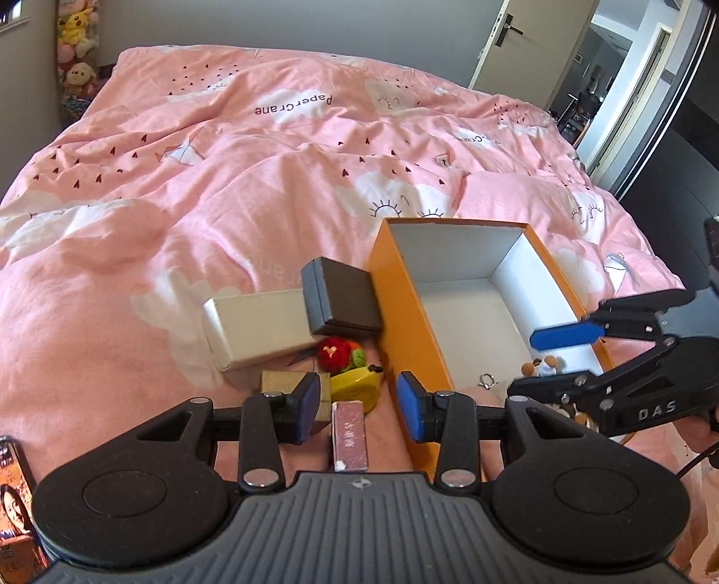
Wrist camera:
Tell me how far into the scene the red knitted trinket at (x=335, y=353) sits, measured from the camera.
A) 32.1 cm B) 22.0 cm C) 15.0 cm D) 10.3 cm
A
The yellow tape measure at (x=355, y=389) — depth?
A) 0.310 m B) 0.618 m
A
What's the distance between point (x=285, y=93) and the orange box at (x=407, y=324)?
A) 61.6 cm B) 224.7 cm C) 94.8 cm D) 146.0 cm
A
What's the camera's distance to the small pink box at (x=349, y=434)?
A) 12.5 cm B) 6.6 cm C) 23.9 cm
C
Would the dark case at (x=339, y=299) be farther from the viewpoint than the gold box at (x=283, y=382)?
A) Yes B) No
A
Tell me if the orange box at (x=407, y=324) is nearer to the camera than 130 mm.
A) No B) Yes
A
